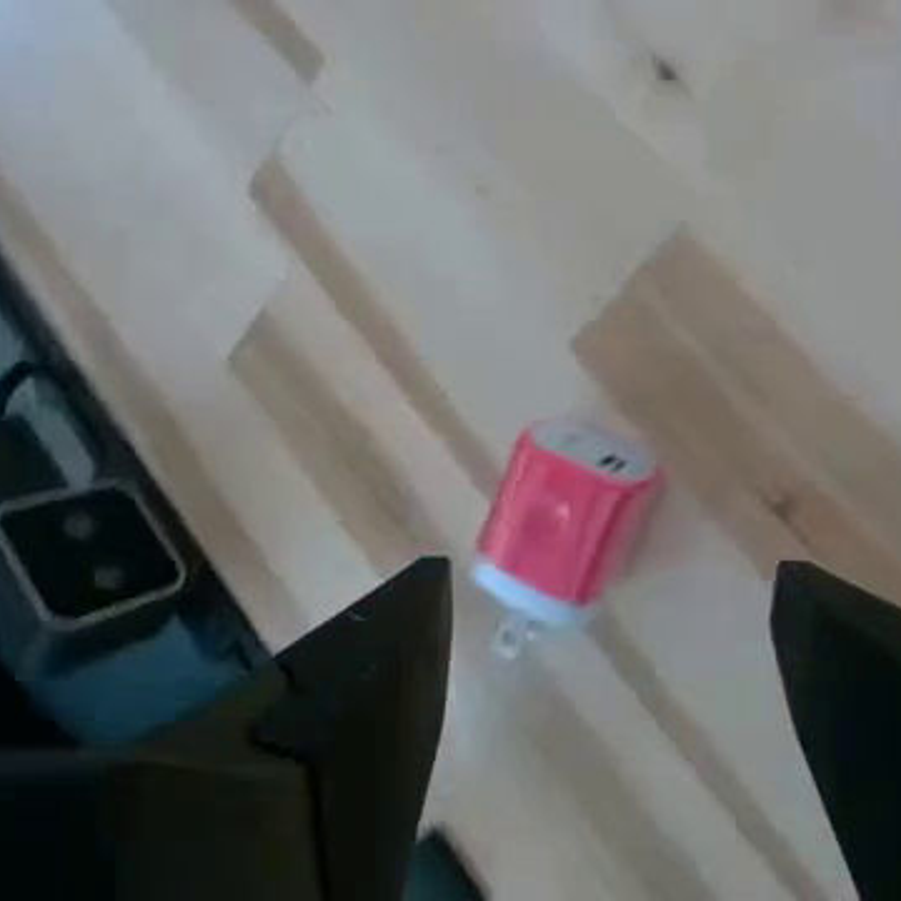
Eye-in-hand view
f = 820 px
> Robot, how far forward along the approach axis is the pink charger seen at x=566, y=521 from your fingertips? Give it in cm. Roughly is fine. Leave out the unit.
5
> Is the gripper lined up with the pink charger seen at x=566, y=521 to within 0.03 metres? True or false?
True.
